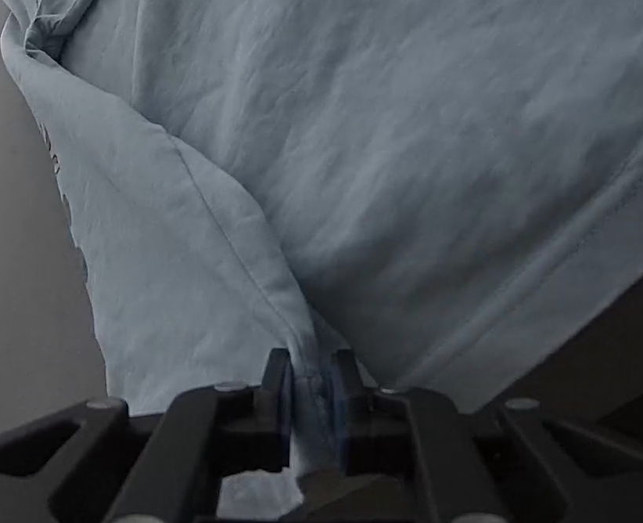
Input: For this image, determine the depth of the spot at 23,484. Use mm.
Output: 62 mm.
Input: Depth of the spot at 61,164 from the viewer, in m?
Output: 0.347 m.
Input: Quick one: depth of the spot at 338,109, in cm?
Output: 18.3 cm.
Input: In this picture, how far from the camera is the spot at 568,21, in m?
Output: 0.127 m.
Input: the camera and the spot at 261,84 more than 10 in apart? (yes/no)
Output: No.
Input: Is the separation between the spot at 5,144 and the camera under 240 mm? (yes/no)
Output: No.
